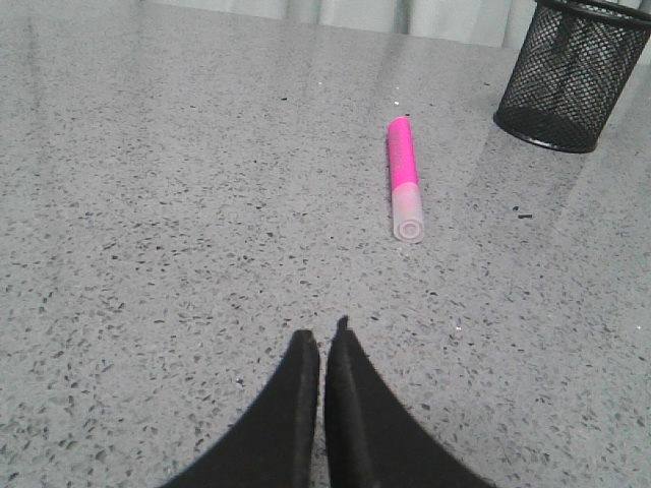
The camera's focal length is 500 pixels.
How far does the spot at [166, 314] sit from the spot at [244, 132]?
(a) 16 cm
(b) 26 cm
a
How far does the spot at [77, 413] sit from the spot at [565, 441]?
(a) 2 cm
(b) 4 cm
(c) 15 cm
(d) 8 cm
c
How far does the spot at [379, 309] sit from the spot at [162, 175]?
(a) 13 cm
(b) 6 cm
a
